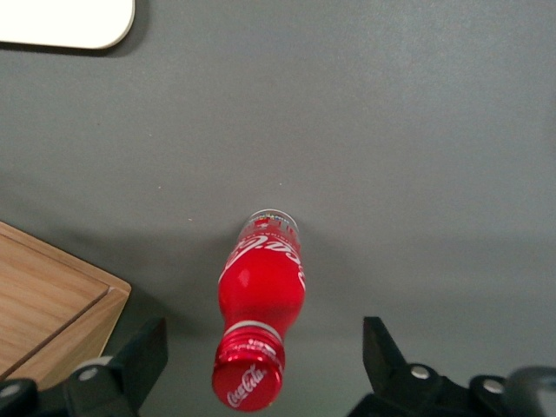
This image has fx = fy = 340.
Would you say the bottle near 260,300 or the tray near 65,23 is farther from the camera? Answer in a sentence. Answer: As for the bottle near 260,300 and the tray near 65,23, the farther away is the tray.
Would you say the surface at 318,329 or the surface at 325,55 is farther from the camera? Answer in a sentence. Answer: As for the surface at 318,329 and the surface at 325,55, the farther away is the surface at 318,329.
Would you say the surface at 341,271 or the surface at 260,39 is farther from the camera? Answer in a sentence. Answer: As for the surface at 341,271 and the surface at 260,39, the farther away is the surface at 341,271.
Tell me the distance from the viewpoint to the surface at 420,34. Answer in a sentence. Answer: The distance from the camera to the surface at 420,34 is 26.8 cm.
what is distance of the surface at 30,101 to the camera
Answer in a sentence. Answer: Measured from the camera, the surface at 30,101 is 27.7 cm away.
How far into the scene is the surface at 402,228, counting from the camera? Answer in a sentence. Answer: From the look of it, the surface at 402,228 is 30.3 cm from the camera.
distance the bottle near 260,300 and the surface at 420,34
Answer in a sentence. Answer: From the bottle near 260,300 to the surface at 420,34 it is 24.6 cm.
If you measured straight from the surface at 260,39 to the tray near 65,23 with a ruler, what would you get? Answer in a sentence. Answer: The surface at 260,39 and the tray near 65,23 sit about 15.3 cm from each other.
